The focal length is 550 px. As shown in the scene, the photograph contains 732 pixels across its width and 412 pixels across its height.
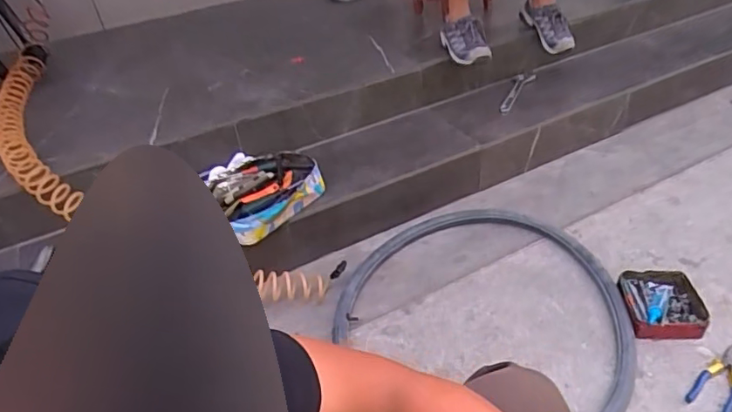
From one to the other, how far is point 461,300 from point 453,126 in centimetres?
57.7

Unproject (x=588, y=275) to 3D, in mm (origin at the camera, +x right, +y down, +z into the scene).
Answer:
(526, 165, 1284)

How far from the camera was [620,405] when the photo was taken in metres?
1.025

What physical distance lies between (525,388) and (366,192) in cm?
97.5

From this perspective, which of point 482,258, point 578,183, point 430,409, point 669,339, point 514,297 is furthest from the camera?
point 578,183

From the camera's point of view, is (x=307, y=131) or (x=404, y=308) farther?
(x=307, y=131)

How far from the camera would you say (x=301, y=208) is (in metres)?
1.383

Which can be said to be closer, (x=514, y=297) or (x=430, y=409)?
(x=430, y=409)

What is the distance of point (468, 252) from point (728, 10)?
4.592 ft

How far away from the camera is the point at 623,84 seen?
174.9 cm

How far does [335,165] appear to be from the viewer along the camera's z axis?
1548 millimetres

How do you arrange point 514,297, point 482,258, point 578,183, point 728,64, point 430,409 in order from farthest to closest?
1. point 728,64
2. point 578,183
3. point 482,258
4. point 514,297
5. point 430,409

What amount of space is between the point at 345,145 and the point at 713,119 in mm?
1194

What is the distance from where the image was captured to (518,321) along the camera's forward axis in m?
1.222

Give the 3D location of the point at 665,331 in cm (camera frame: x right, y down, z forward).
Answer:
(63.2, 26.5, 114.0)

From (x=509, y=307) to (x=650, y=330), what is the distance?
0.295 metres

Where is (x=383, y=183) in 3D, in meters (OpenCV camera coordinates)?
(0.048, -0.061, 1.474)

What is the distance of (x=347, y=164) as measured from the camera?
154.5 cm

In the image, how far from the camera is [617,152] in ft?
5.562

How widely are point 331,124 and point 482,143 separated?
19.33 inches

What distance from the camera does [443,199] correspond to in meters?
1.556

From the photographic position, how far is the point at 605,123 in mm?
1700

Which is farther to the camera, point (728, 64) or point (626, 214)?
point (728, 64)
